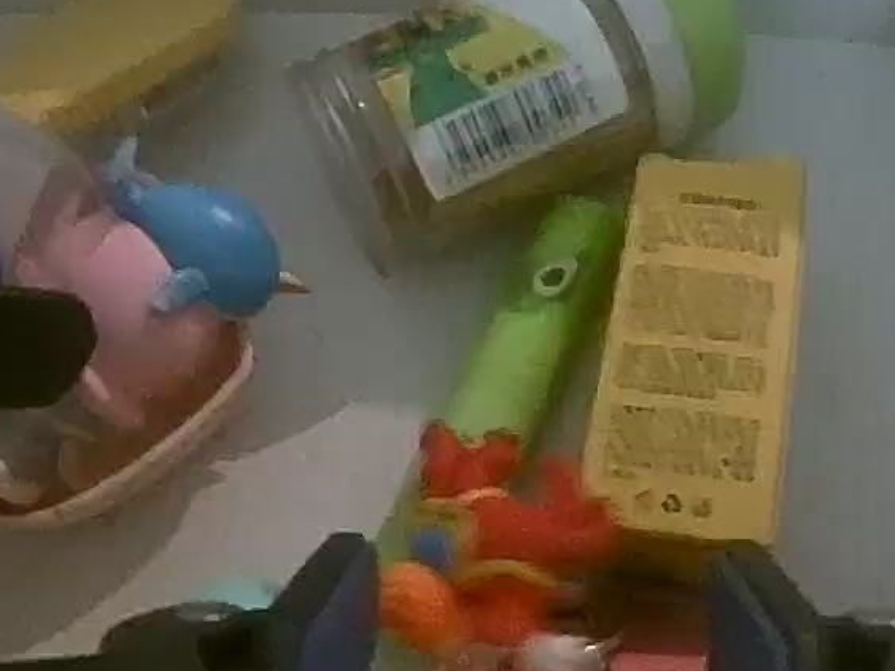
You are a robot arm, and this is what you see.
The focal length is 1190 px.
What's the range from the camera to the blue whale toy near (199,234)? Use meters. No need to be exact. It's about 0.19 meters away.
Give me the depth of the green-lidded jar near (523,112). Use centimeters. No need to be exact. Estimated at 21 centimeters.
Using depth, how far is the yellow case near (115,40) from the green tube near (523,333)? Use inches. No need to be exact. It comes to 4 inches.
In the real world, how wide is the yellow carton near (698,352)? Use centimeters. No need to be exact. 3 centimeters, roughly.
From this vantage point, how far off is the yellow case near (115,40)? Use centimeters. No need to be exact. It's 24 centimeters away.
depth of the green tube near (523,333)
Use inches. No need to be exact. The camera is 8 inches from the green tube near (523,333).
